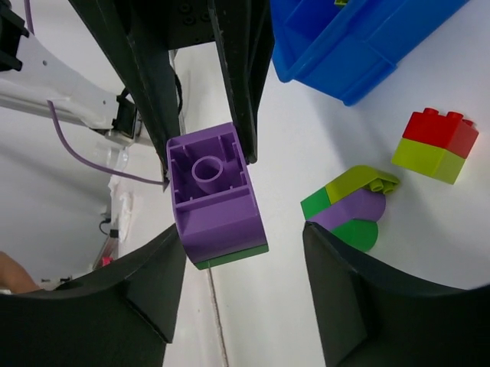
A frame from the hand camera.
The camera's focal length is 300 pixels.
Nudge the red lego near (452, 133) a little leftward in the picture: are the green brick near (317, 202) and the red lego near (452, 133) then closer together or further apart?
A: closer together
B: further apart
A
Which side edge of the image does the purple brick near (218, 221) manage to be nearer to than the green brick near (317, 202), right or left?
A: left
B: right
A
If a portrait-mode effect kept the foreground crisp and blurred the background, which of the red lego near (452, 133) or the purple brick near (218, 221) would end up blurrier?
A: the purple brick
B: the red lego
B
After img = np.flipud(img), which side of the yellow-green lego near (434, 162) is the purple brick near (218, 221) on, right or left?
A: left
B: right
A
